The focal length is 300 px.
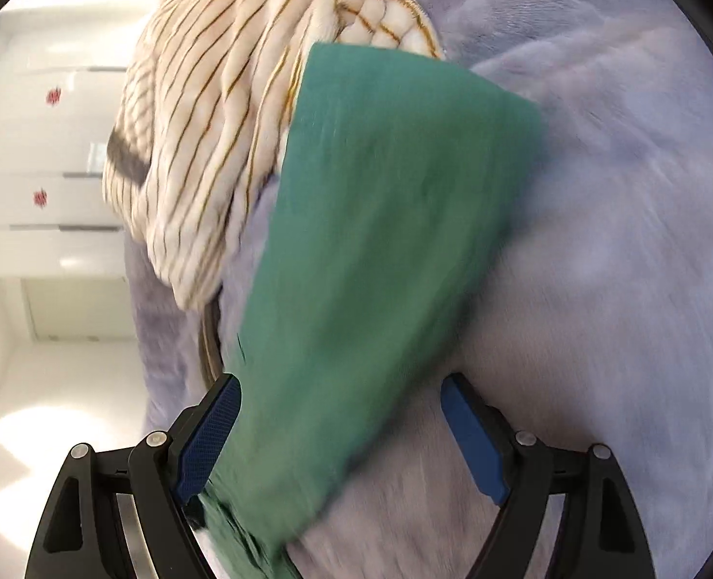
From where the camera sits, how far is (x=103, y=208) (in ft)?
4.46

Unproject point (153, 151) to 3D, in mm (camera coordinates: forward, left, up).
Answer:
(258, 228, 161)

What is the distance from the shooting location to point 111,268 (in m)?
1.59

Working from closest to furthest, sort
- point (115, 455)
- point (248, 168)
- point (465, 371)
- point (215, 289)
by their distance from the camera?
point (115, 455) → point (465, 371) → point (248, 168) → point (215, 289)

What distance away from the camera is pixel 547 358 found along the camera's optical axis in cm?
8.0

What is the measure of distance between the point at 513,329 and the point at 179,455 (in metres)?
0.11

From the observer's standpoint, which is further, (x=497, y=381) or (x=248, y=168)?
(x=248, y=168)

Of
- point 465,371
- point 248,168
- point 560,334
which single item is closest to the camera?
point 560,334

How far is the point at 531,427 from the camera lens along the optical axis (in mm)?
81

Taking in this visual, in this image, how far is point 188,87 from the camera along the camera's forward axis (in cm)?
18.0

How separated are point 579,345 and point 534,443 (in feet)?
0.10

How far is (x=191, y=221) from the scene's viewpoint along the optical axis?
0.26m

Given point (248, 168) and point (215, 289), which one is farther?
point (215, 289)

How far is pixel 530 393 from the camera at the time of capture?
8.3 cm

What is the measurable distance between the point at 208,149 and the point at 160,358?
0.55 meters

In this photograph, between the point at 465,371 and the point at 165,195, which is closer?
the point at 465,371

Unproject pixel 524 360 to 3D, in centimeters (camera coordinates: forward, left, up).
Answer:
(8.6, -5.6, -2.3)

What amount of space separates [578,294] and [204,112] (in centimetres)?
27.2

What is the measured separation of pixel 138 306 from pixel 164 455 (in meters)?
0.62

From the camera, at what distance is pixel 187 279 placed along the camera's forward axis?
0.33m

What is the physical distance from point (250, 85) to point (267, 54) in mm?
29

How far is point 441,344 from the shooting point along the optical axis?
0.376 feet

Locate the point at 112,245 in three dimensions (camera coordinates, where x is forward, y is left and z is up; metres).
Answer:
(1.516, 1.648, 0.315)
